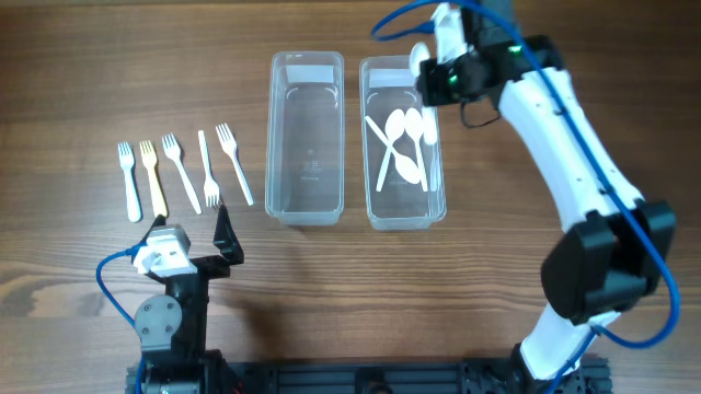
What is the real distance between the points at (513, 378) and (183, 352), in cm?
45.0
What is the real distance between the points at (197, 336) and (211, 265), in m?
0.094
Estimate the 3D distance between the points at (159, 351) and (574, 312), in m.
0.448
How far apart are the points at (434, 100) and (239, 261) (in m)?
0.367
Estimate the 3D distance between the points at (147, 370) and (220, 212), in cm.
23.0
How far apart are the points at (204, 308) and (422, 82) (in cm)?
46.9
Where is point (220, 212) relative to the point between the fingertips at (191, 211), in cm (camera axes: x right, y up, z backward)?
5.1, -0.1, 2.4
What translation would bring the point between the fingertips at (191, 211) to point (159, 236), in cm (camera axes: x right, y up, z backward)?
-4.8, -3.8, 0.0
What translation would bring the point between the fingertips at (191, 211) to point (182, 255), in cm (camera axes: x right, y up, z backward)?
0.4, -6.0, 5.0
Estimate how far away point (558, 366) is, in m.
0.632
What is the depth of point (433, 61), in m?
0.708
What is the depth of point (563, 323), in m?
0.545
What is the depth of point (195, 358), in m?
0.634
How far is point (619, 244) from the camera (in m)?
0.506
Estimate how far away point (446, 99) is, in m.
0.722
